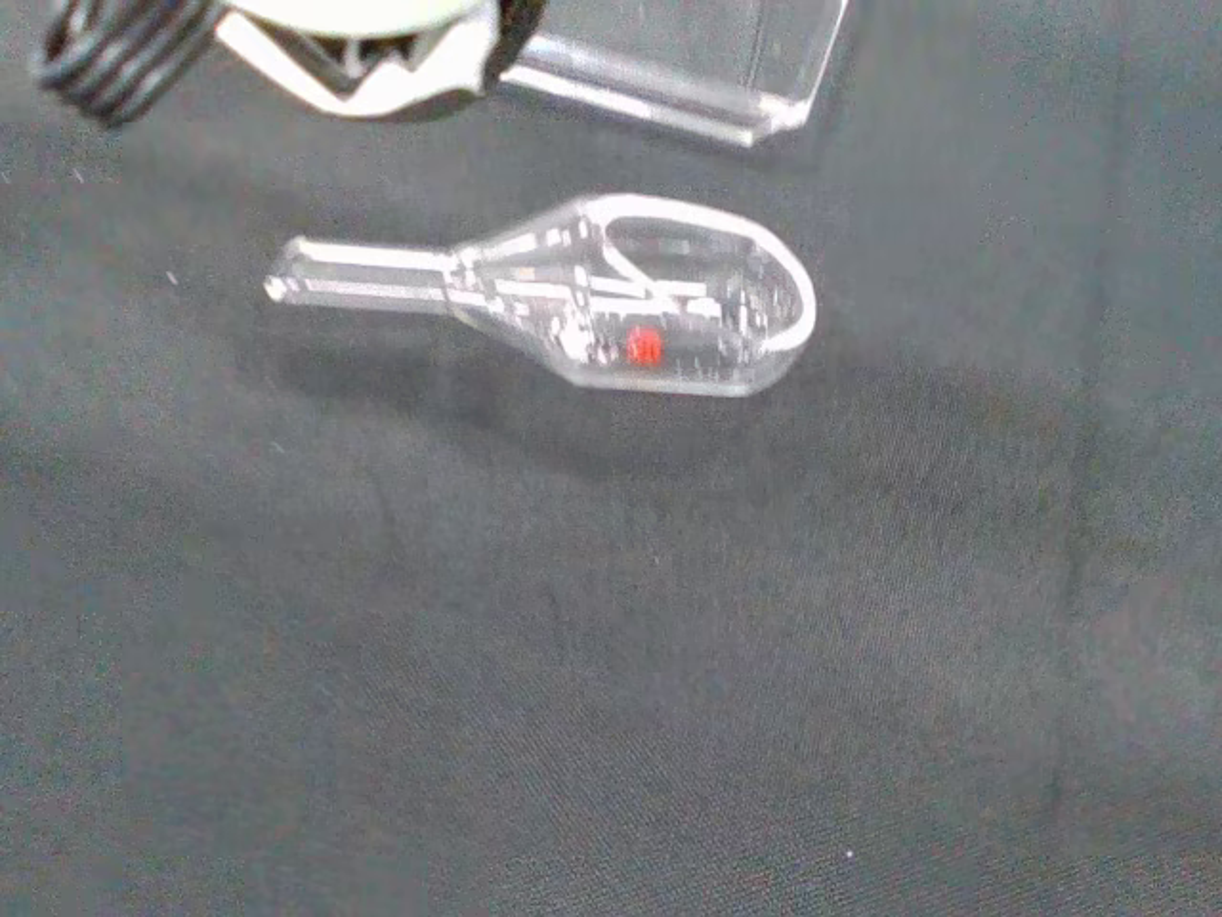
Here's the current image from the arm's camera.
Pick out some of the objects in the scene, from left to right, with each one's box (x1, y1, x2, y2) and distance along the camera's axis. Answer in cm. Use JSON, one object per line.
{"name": "clear glass flask", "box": [265, 195, 817, 395], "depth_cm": 22.7}
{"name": "clear plastic tray", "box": [502, 0, 848, 147], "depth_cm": 30.1}

